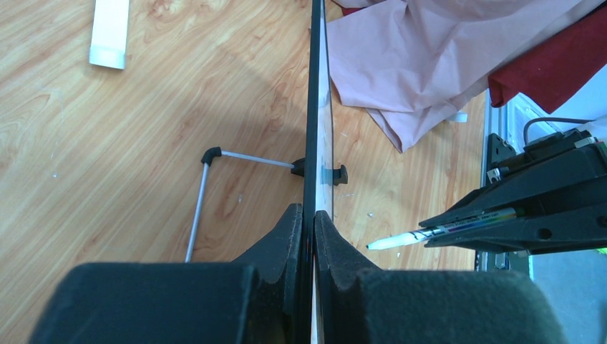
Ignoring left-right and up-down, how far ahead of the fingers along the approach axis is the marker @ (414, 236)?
Roughly 43 mm ahead of the tips.
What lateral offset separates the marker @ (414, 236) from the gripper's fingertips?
86 mm right to line up with the marker @ (414, 236).
